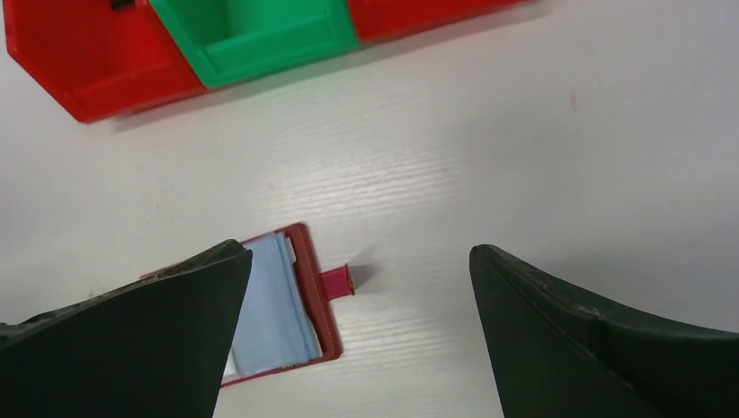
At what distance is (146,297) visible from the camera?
88 mm

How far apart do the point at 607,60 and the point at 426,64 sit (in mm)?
117

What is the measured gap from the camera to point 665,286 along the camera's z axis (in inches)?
9.38

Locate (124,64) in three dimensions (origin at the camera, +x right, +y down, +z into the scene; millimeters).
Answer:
(-216, -127, 333)

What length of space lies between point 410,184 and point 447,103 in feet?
0.207

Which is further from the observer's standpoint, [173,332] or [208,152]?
[208,152]

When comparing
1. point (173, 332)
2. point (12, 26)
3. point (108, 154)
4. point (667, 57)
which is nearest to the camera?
point (173, 332)

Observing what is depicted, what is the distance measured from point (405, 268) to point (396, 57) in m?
0.154

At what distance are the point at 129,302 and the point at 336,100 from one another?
23.4 cm

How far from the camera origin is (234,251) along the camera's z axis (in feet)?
0.443

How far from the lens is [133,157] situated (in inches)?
13.18

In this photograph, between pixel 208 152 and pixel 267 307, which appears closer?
pixel 267 307

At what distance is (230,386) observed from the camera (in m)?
0.307

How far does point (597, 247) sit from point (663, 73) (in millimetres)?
116

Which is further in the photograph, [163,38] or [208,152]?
[208,152]

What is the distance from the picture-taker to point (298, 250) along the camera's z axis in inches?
11.54

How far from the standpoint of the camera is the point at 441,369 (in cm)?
26.9

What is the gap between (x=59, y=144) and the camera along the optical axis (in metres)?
0.355

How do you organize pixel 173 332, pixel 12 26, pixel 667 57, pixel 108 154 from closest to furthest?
pixel 173 332 → pixel 667 57 → pixel 12 26 → pixel 108 154

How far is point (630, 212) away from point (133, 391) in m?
0.272

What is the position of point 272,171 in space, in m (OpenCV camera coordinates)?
(-0.076, -0.030, 0.303)

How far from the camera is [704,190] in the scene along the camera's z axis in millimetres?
235

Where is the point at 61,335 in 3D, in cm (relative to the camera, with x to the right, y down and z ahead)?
(-4.8, 2.0, 6.0)
